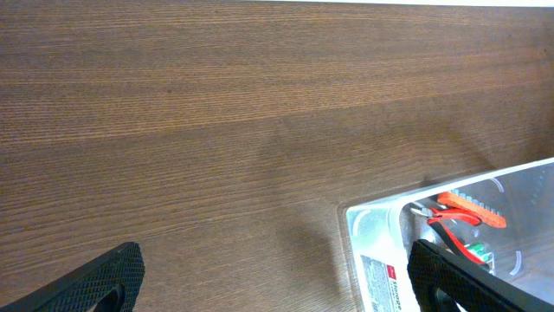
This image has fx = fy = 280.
1. Which of the spot at column 63, row 238 or the spot at column 395, row 123 is the shorter distance from the camera?
the spot at column 63, row 238
2. What distance separates the spot at column 262, row 122 from the camera?
around 32.3 cm
3. Depth estimate for the spot at column 378, row 284, please.
around 28.5 cm
4. please estimate depth for the spot at column 167, row 121
around 29.0 cm
5. Do you think the spot at column 537, row 75 or the spot at column 28, row 81 is closer to the camera?
the spot at column 28, row 81
6. Tell me the distance between the spot at column 378, row 284 and the spot at column 537, row 75.
around 50.9 cm
